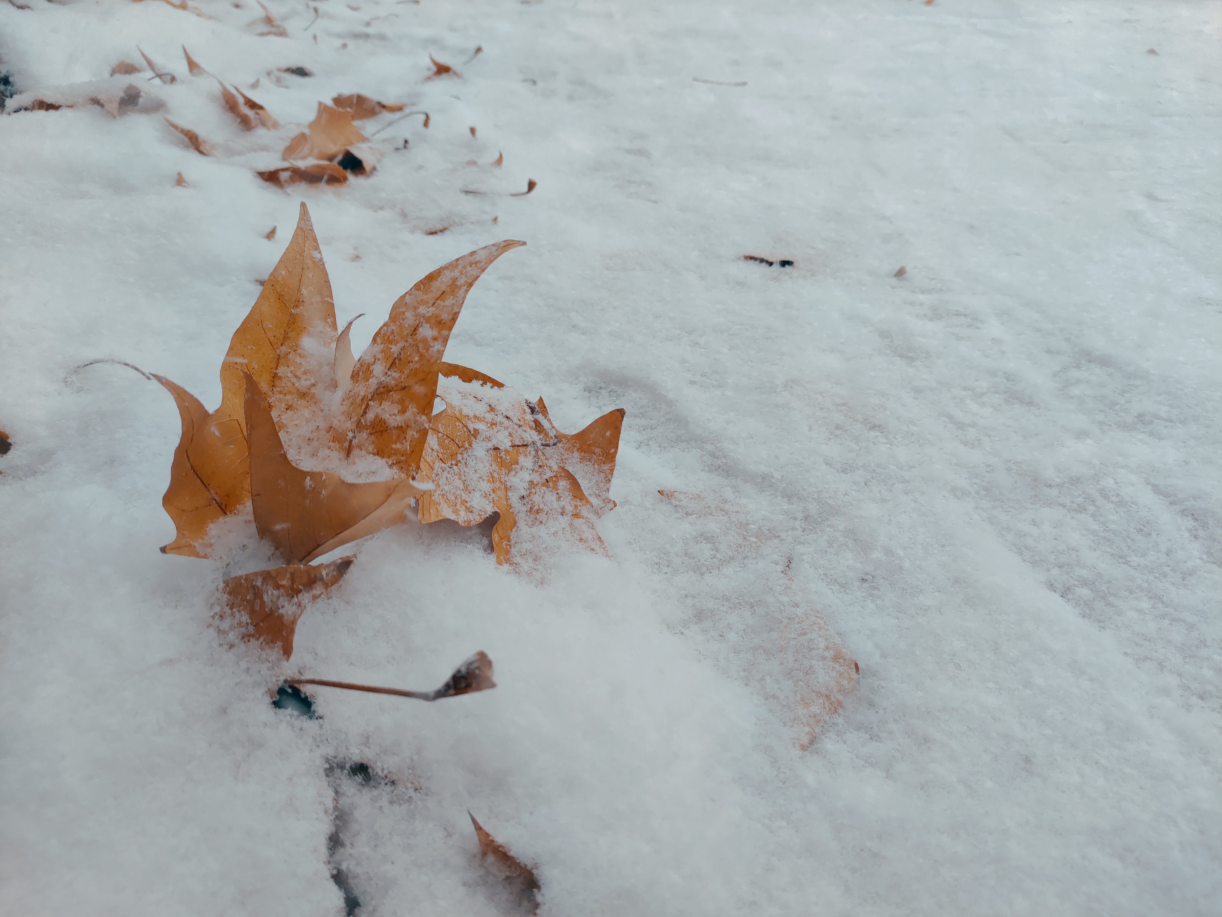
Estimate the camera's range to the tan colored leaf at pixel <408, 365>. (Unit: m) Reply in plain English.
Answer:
Along the camera's viewing axis, the tan colored leaf at pixel <408, 365> is 0.305 meters out.
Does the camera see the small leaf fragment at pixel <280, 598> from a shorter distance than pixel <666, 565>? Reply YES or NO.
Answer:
YES.
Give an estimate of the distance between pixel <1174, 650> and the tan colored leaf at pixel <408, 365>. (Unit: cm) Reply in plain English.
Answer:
The Euclidean distance from pixel <1174, 650> to the tan colored leaf at pixel <408, 365> measures 33.5 centimeters.
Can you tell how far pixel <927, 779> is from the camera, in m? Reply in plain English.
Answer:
Pixel <927, 779> has a depth from the camera of 0.302 meters.
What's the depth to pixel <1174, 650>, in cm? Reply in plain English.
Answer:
Pixel <1174, 650> lies at roughly 34.7 centimeters from the camera.
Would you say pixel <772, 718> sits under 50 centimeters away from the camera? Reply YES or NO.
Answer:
YES.
